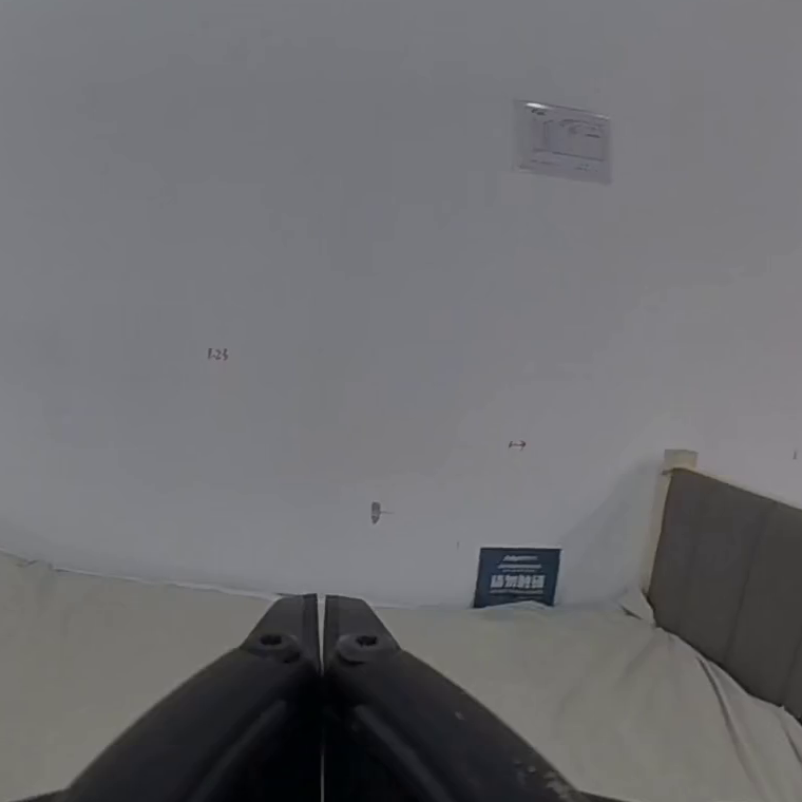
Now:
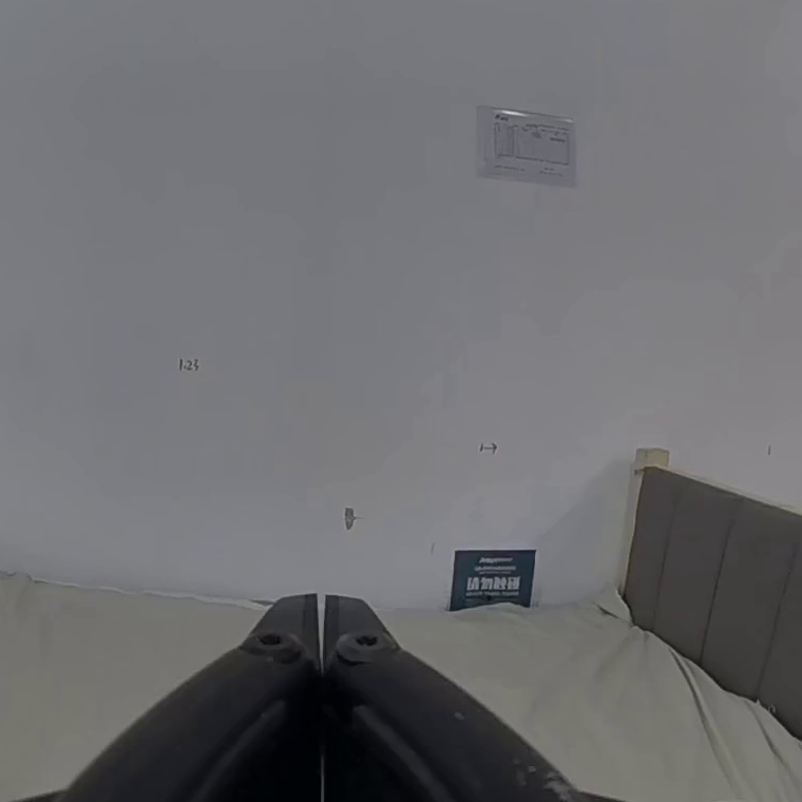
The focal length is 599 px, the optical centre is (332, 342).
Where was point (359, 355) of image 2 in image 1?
[388, 348]
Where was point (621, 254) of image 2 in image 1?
[652, 253]
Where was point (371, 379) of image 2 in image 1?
[401, 373]
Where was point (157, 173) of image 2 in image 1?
[188, 161]
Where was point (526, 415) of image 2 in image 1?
[554, 412]
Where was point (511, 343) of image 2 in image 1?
[541, 340]
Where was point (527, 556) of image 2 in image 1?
[551, 555]
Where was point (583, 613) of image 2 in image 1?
[606, 614]
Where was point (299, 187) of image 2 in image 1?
[331, 178]
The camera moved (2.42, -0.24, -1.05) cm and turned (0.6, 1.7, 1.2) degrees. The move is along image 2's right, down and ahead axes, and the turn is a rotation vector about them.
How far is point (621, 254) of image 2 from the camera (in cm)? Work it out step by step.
In image 1: (652, 253)
Lens distortion: too large to triangulate
Depth ~ 119.9 cm
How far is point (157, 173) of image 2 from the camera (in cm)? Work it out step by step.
In image 1: (188, 161)
Lens distortion: too large to triangulate
Depth ~ 118.2 cm
